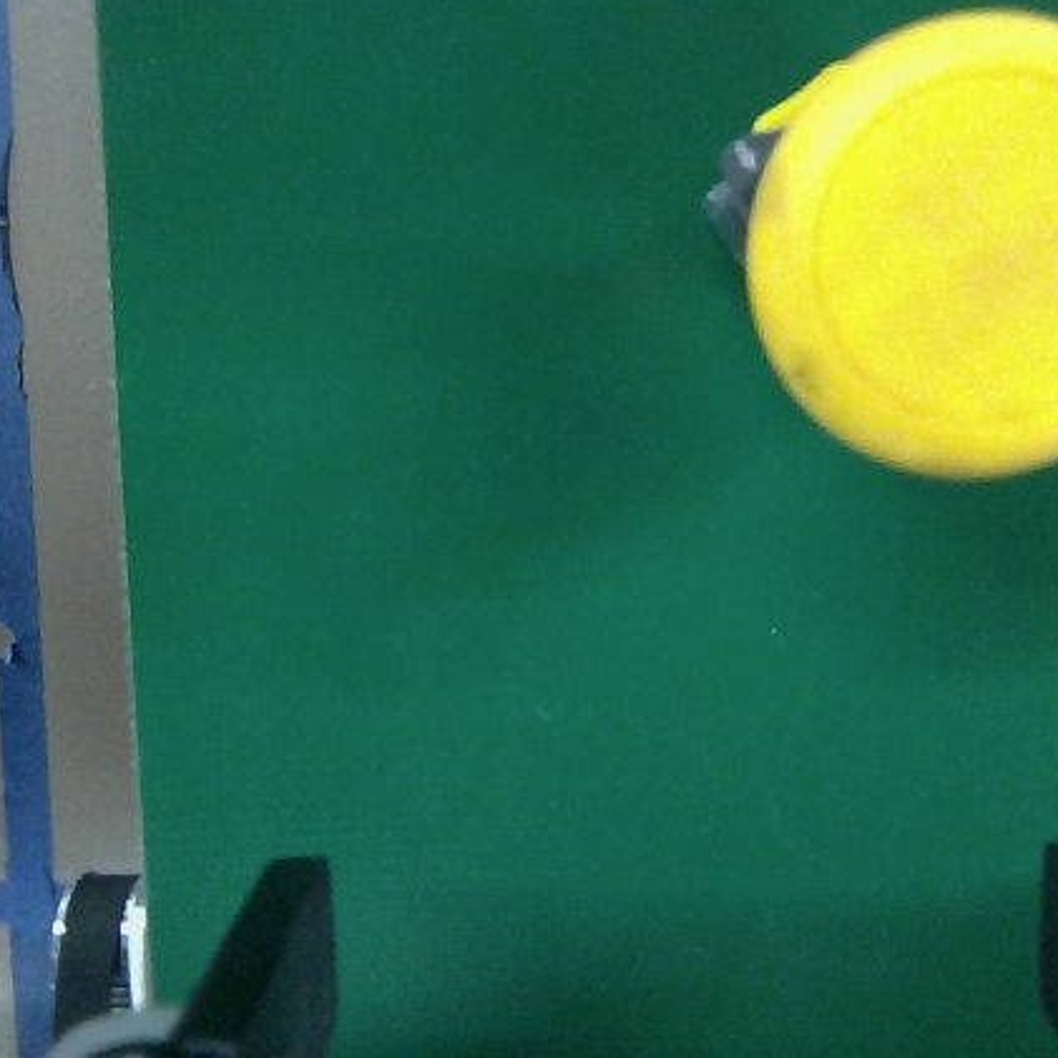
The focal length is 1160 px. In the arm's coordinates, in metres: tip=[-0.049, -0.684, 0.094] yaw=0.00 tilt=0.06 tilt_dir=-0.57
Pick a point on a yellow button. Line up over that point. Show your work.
Yellow button: at (981, 217)
Spot straight below the gripper: (664, 816)
Gap right in the picture ≈ 0.035 m
Gap up in the picture ≈ 0.089 m
Picture right, in the arm's axes = (cos(yaw), sin(yaw)) = (cos(0.00), sin(0.00)) = (1.000, 0.000)
Picture up, in the arm's axes = (-sin(yaw), cos(yaw)) = (0.000, 1.000)
Move = gap right × picture right + gap up × picture up = 0.035 × (1.000, 0.000) + 0.089 × (0.000, 1.000) = (0.035, 0.089) m
Target = tip + move = (-0.049, -0.684) + (0.035, 0.089) = (-0.014, -0.595) m
Length of the move = √(0.035² + 0.089²) = 0.096 m
Lined up to begin with (within 0.02 m)? 0.096 ≥ 0.02, so no
